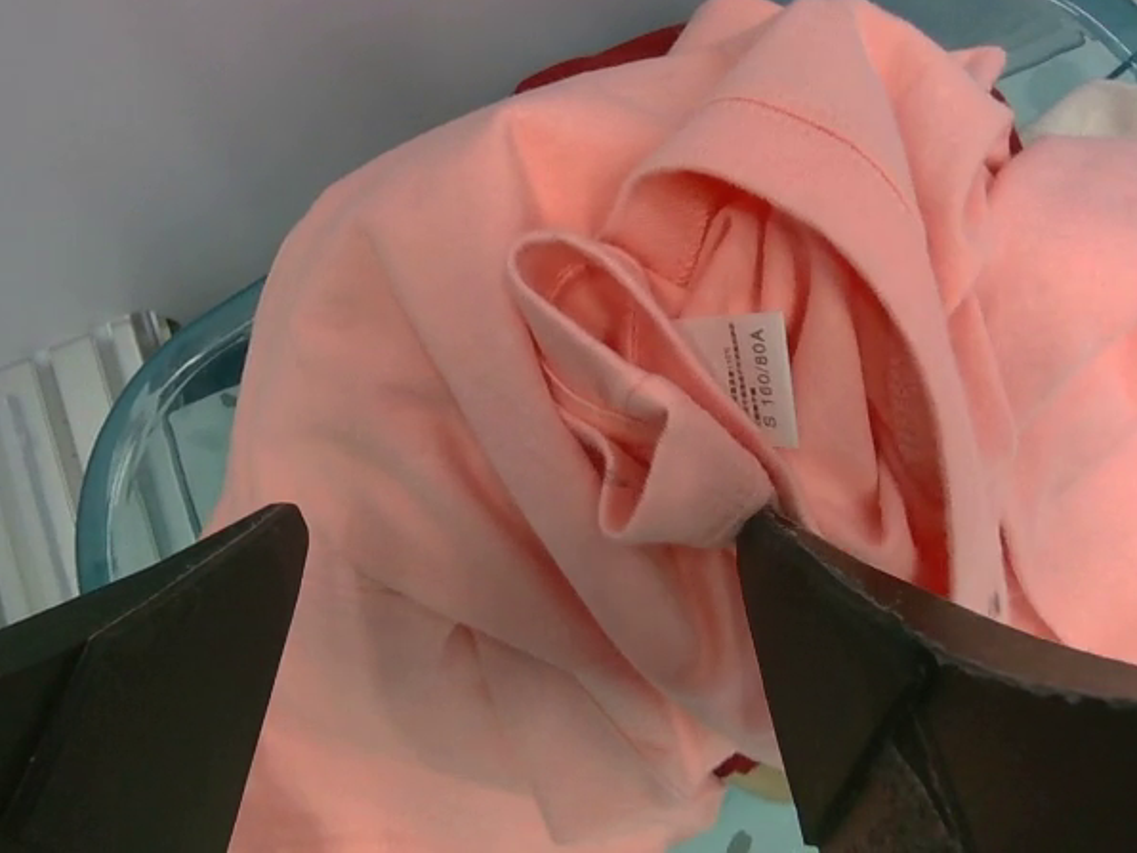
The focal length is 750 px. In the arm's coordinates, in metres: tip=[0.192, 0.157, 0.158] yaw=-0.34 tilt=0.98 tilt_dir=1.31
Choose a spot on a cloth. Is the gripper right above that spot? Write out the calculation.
Cloth: pixel (496, 424)
Going straight down, the gripper lands at: (519, 523)
Error right in the picture ≈ -0.004 m
Error up in the picture ≈ 0.020 m
Picture right, in the arm's axes = (cos(yaw), sin(yaw)) = (cos(-0.34), sin(-0.34)) = (0.943, -0.333)
Picture up, in the arm's axes = (-sin(yaw), cos(yaw)) = (0.333, 0.943)
Move = error right * picture right + error up * picture up = -0.004 * (0.943, -0.333) + 0.020 * (0.333, 0.943) = (0.003, 0.020) m
Goal = tip + move = (0.192, 0.157) + (0.003, 0.020) = (0.195, 0.177) m
Distance to move = sqrt(0.003^2 + 0.020^2) = 0.02022 m
Lined up (within 0.02 m)? 0.02022 >= 0.02, so no
